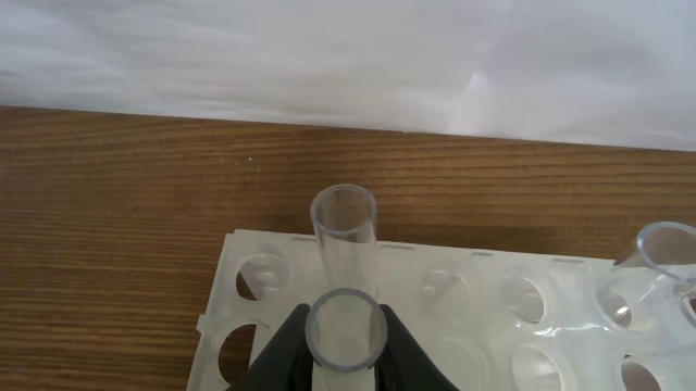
[request] The spot at 538,168 or the white rack near 457,285: which one is farther away from the camera?
Options: the white rack near 457,285 | the spot at 538,168
[reply] the spot at 538,168
[request] Depth reading at the spot at 598,351?
Options: 76 mm | 110 mm | 159 mm
[reply] 110 mm
[request] How far from the white rack near 457,285 is the spot at 691,97?
Options: 386 mm | 259 mm
[reply] 259 mm
[request] What's the distance to the spot at 61,21 from the camera position?
Options: 217 mm | 55 mm | 110 mm
[reply] 217 mm
[request] Depth estimate for the spot at 691,97, please.
Options: 243 mm | 825 mm | 448 mm | 1519 mm
[reply] 243 mm
